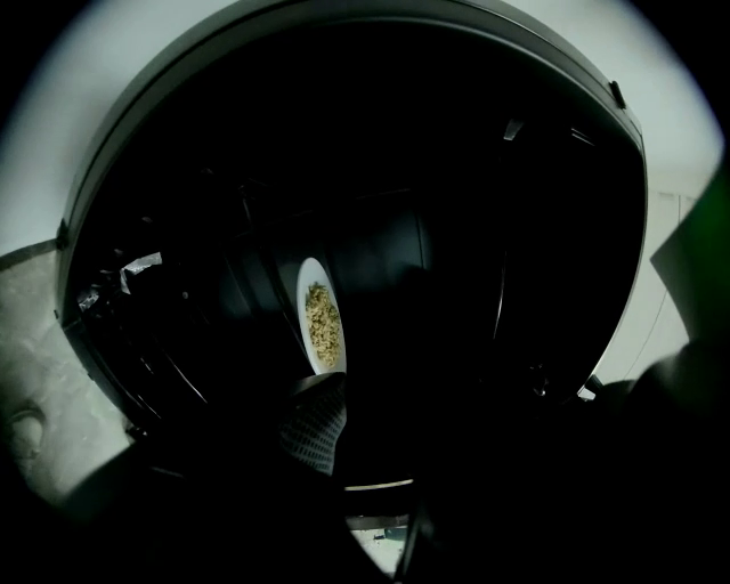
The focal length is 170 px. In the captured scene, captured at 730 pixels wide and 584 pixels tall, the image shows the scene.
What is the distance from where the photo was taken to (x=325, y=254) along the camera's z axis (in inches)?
13.42

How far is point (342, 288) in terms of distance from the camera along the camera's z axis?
0.37 m
